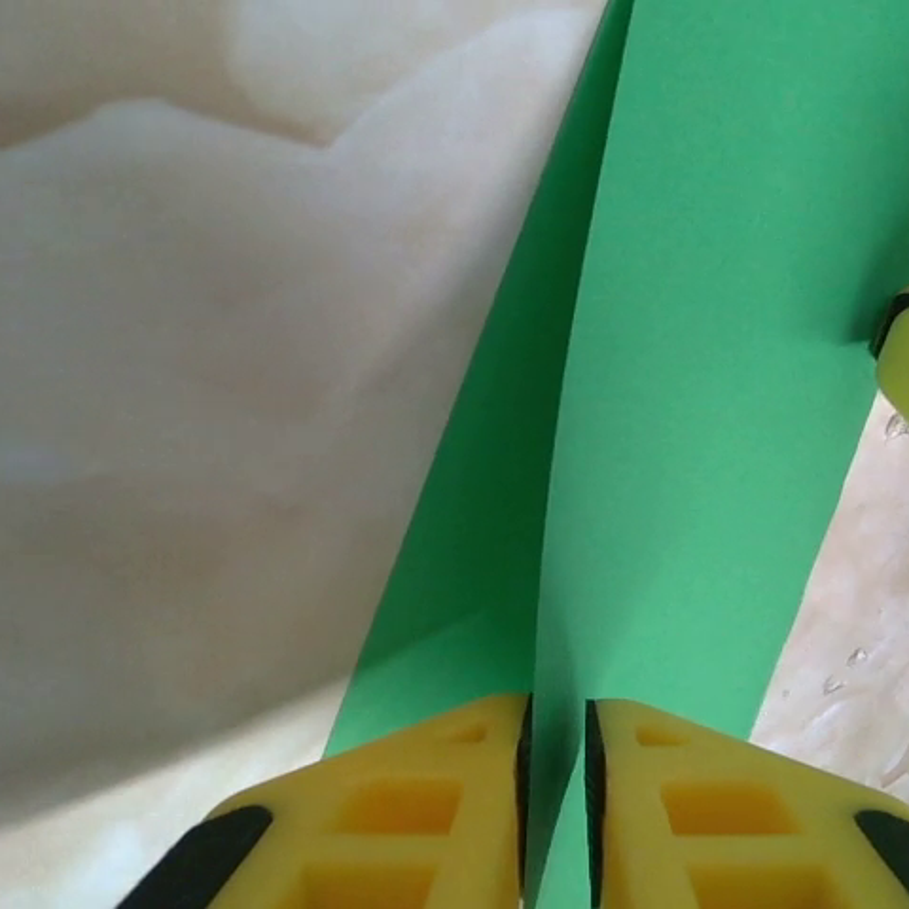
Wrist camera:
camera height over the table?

It's 7.8 centimeters up.

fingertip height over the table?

I'd estimate 2.4 centimeters.

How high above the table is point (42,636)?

It's 0.0 centimeters up.

